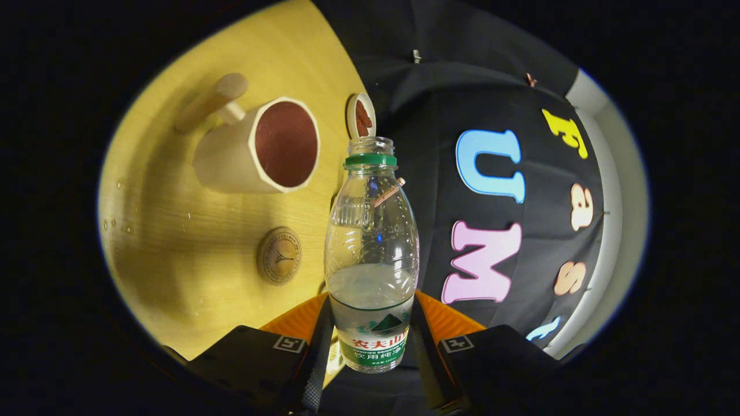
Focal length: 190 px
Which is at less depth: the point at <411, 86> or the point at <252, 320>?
The point at <252, 320>.
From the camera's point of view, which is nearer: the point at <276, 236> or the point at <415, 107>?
The point at <276, 236>.
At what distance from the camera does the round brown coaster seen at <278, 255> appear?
0.242 m.
